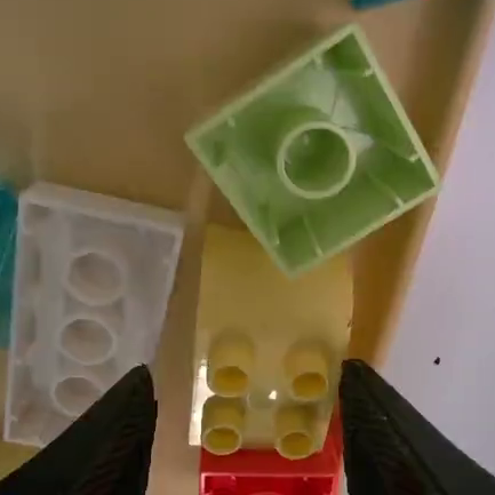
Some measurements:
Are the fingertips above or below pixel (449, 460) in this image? above
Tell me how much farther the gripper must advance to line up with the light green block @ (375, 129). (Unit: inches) about 0.3 inches
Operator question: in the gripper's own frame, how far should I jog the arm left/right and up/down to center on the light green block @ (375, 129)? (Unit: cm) right by 2.2 centimeters, up by 5.3 centimeters
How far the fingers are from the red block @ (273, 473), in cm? about 2.2 centimeters
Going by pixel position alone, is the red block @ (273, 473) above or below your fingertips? below
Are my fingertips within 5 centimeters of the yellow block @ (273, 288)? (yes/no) yes
